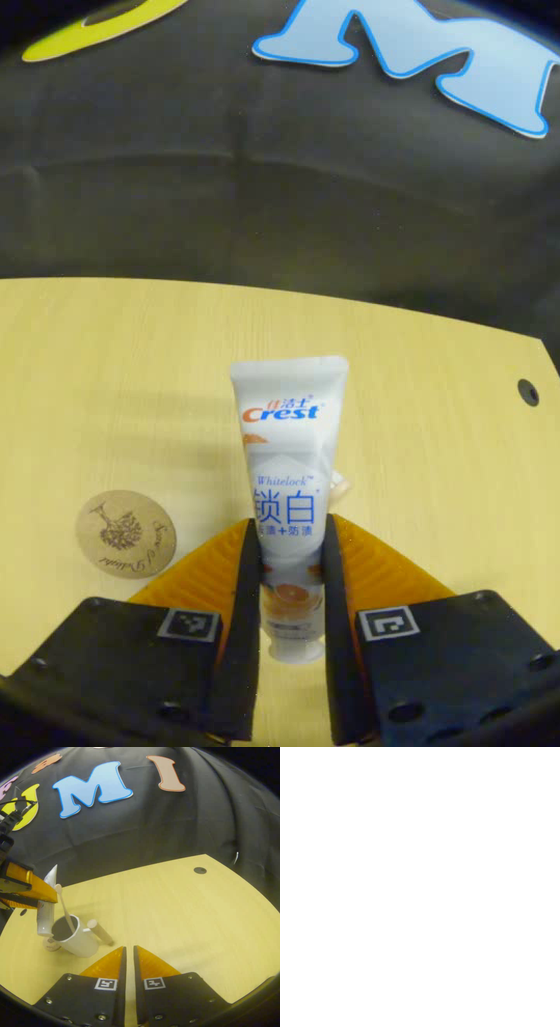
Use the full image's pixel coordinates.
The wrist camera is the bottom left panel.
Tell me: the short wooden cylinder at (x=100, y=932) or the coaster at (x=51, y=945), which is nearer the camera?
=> the short wooden cylinder
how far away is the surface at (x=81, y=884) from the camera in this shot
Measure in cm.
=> 55.5 centimetres
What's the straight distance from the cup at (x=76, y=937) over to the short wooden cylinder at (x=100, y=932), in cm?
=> 5.1 centimetres
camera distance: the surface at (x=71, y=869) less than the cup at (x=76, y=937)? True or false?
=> false
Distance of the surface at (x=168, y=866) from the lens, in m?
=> 0.550 metres
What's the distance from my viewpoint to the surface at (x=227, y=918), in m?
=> 0.264 metres
